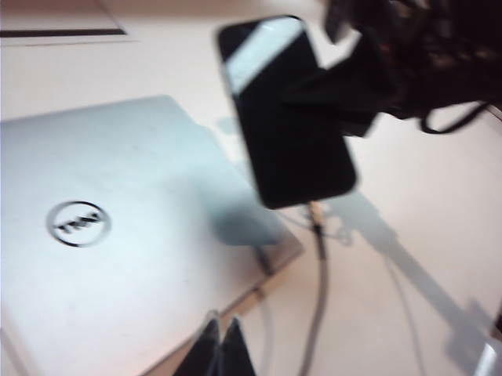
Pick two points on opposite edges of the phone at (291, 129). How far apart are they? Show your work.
Real size ≈ 15.5 cm
Endpoints: (259, 20), (312, 200)
Size in pixels = √((312 - 259)² + (200 - 20)²) = 188 px
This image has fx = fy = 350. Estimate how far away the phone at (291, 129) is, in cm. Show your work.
Distance from the camera = focal length × real size / size in pixels = 350 × 15.5 / 188 = 28.9 cm
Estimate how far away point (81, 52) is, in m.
0.423
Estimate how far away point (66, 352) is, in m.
0.212
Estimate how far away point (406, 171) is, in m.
0.563
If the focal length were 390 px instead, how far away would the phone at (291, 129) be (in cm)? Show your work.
Distance from the camera = focal length × real size / size in pixels = 390 × 15.5 / 188 = 32.2 cm
